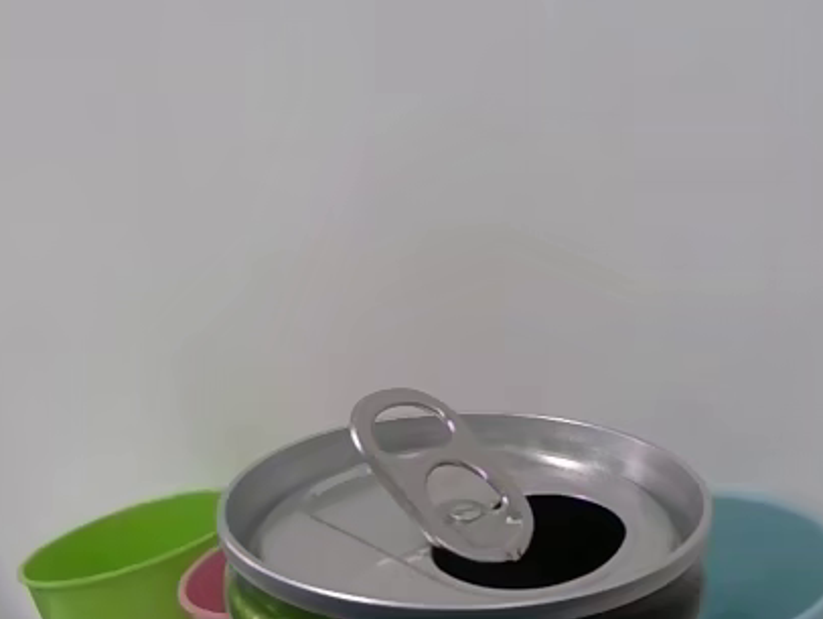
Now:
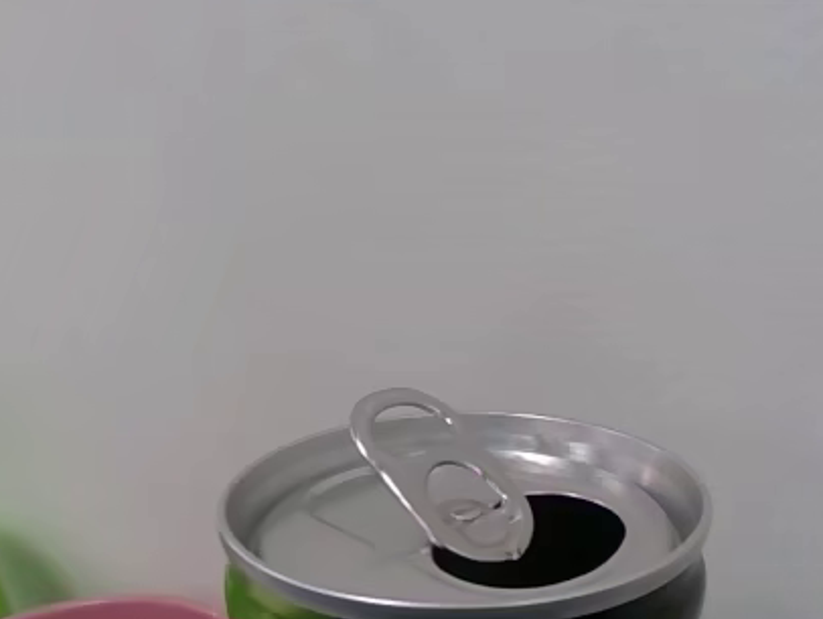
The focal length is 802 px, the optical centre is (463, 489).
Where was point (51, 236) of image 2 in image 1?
[298, 280]
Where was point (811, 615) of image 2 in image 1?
[733, 378]
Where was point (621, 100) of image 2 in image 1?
[602, 150]
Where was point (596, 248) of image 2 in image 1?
[601, 218]
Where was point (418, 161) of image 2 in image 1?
[511, 195]
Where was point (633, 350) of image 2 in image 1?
[625, 263]
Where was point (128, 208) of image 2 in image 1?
[349, 253]
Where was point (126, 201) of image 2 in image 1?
[348, 250]
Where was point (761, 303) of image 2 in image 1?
[677, 226]
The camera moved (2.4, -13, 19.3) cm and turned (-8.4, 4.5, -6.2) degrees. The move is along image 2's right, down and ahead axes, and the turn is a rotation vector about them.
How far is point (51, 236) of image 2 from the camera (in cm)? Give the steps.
In image 1: (298, 280)
Lens distortion: small
With the camera's turn undone = (298, 280) rotated by (8.4, -4.5, 6.2) degrees = (253, 121)
Disparity in x = 253 − 51 = 202 px
Pixels from centre = 253 − 463 = -210 px
Depth = (focal length × move right − pixels from centre × move ahead) / disparity = (802 × 2.4 − (-210) × 19.3) / 202 = (1924.8 − (-4053)) / 202 = 5977.8 / 202 = 29.6 cm
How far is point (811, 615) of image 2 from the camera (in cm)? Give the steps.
In image 1: (733, 378)
Lens distortion: small
With the camera's turn undone = (733, 378) rotated by (8.4, -4.5, 6.2) degrees = (688, 286)
Disparity in y = 286 − 615 = -329 px
Pixels from centre = 286 − 489 = -203 px
Depth = (focal length × move down − pixels from centre × move ahead) / disparity = (802 × (-13) − (-203) × 19.3) / (-329) = (-10426 − (-3917.9)) / (-329) = -6508.1 / (-329) = 19.8 cm
